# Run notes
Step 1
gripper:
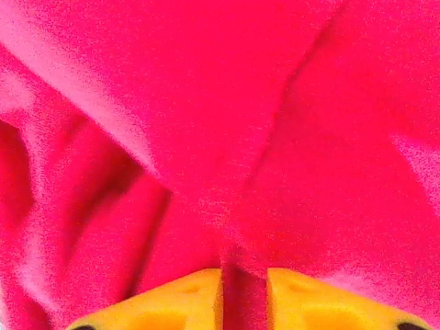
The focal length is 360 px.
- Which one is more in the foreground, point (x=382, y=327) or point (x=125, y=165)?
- Point (x=382, y=327).
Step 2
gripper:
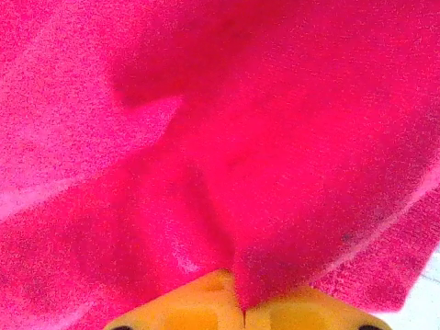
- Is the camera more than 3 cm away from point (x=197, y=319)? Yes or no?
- Yes.
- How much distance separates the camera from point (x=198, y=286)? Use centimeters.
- Approximately 8.0 cm.
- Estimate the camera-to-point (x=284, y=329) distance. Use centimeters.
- Approximately 7.2 cm.
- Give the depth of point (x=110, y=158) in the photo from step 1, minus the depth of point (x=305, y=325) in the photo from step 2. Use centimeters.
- 2.9 cm.
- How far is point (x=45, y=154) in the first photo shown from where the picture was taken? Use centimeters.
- Approximately 10.4 cm.
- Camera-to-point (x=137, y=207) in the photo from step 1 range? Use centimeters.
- Approximately 9.7 cm.
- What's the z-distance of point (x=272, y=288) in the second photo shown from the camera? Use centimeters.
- Approximately 7.8 cm.
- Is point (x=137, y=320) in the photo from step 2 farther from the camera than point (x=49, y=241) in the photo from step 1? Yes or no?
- No.
